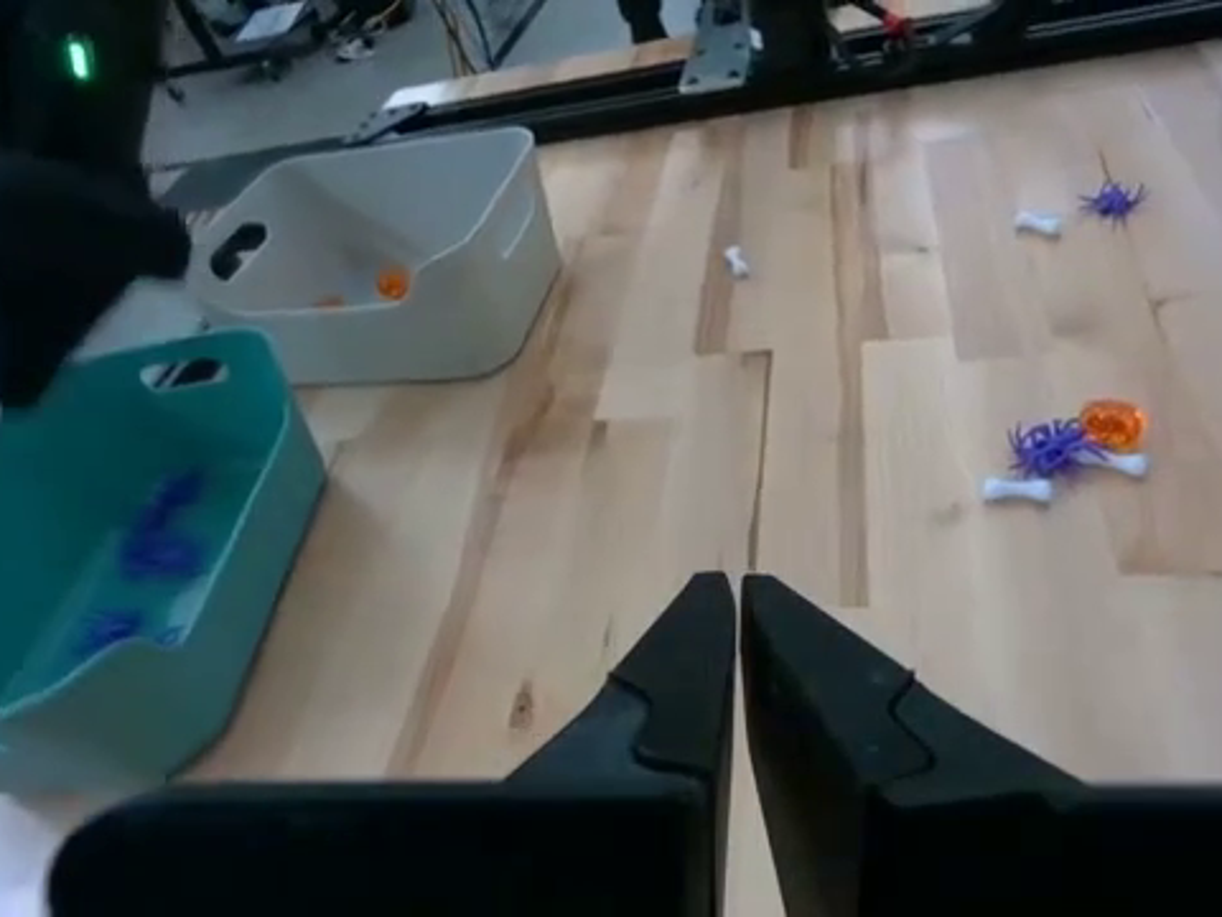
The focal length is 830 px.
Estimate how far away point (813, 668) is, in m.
0.077
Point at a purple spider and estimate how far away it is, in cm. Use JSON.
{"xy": [1047, 447], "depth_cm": 33.0}
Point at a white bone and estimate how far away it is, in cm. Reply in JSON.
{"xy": [1001, 487], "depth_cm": 32.4}
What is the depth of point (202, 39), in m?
3.867
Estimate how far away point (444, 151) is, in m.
0.499
